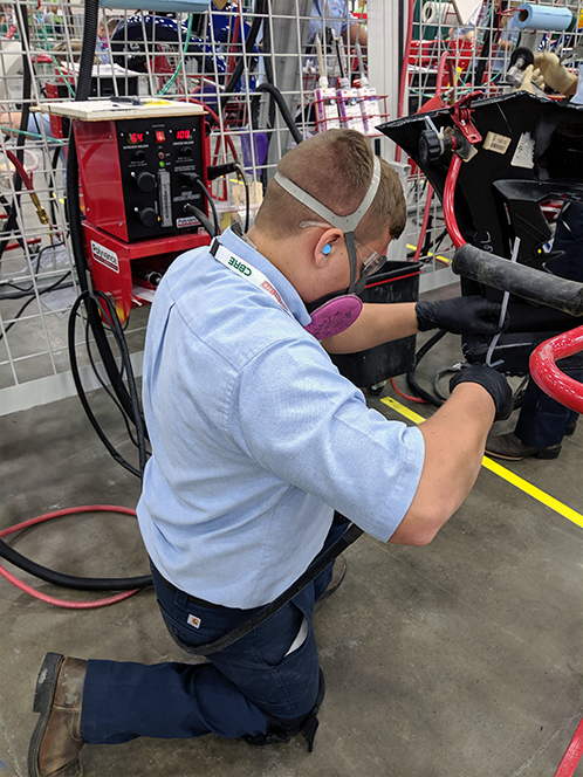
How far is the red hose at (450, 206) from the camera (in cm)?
181.3
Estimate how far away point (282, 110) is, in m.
2.334
